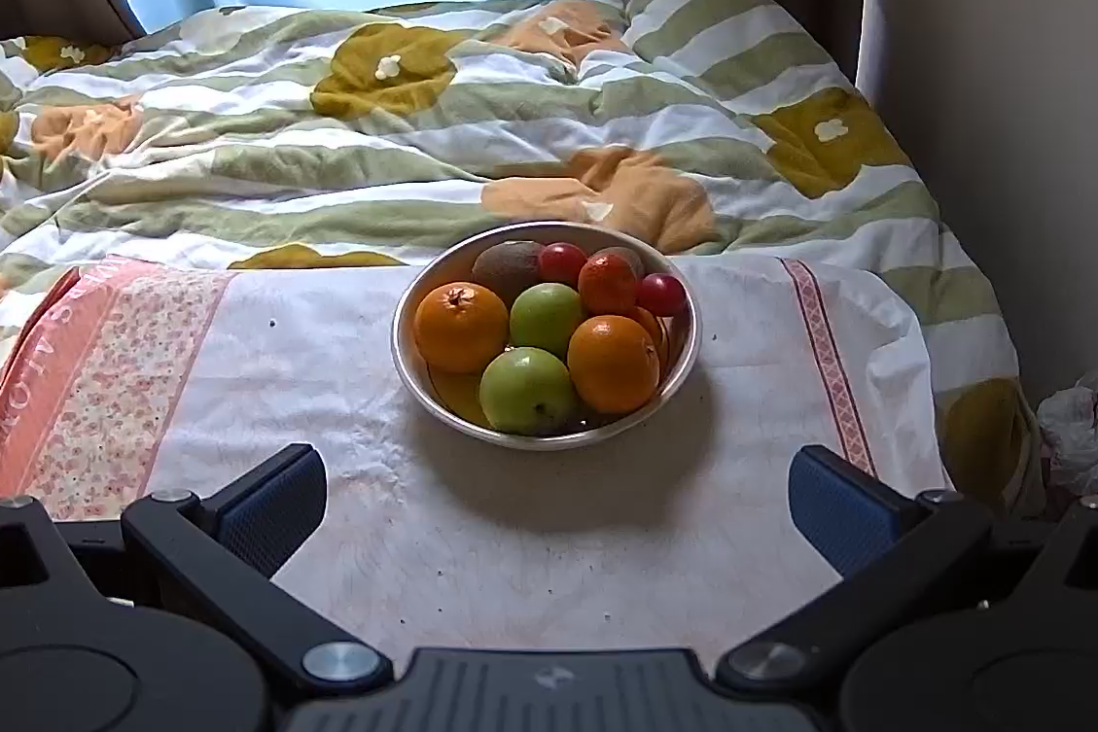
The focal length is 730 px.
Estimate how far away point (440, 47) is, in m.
1.118
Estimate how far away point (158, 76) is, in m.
1.264
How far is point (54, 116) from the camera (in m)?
1.085
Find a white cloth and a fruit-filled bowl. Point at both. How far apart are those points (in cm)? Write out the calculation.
White cloth: pixel (656, 535), depth ≈ 38.6 cm
Fruit-filled bowl: pixel (489, 381), depth ≈ 42.0 cm
Offset across the image ≈ 12.6 cm
Depth offset = 42.0 - 38.6 = 3.4 cm
Straight-line distance = √(offset across the image² + depth offset²) = √(12.6² + 3.4²) = 13.1 cm
